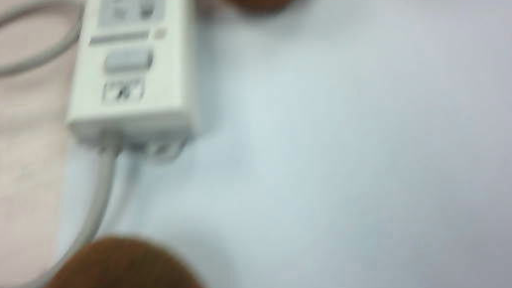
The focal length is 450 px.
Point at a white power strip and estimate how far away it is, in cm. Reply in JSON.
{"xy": [133, 83], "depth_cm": 20.2}
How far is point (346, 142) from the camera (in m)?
0.208
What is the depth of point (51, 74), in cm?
26.4
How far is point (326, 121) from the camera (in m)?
0.217
